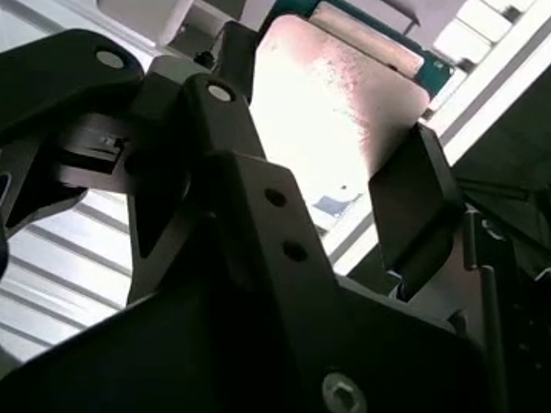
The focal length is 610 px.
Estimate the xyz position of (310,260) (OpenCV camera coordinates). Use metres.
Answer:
(0.005, 0.007, 0.082)

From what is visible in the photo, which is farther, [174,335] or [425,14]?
[425,14]

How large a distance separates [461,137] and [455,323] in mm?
315

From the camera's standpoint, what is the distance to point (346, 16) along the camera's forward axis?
0.440 ft

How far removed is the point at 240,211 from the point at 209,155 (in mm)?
14

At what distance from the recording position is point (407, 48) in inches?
5.50

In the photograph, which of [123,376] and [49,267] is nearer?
[123,376]

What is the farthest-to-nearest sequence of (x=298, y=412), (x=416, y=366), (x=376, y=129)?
1. (x=376, y=129)
2. (x=416, y=366)
3. (x=298, y=412)

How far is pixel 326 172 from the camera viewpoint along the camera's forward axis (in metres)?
0.157

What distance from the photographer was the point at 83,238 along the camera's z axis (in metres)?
0.466

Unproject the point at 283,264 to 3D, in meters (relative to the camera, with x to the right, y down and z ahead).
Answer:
(0.001, 0.007, 0.079)

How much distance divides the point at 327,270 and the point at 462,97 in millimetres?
326

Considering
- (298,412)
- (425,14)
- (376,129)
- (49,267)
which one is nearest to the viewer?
(298,412)

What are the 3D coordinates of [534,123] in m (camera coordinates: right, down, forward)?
(0.570, -0.181, 1.315)

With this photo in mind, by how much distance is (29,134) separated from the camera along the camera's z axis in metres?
0.089

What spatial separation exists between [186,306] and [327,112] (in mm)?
80

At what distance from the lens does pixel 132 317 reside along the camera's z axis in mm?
74

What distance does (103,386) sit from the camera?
65mm

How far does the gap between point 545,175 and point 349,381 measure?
1.471 meters

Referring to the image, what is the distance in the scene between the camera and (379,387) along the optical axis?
71 mm

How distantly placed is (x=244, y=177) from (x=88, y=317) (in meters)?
0.463

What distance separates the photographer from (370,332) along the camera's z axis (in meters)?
0.086

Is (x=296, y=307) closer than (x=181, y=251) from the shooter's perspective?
Yes
